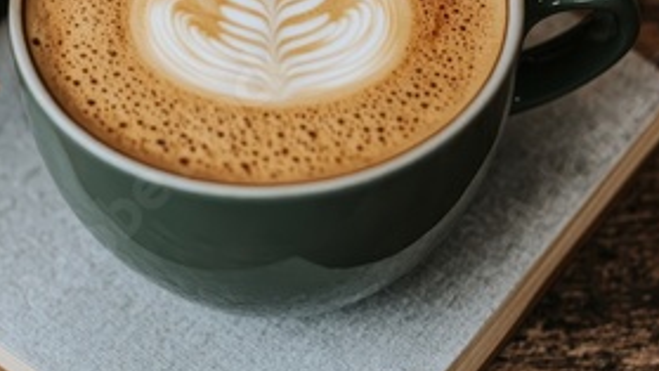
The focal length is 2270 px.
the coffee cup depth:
48.9 cm
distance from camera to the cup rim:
46.1 cm
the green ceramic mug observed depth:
46.6 cm
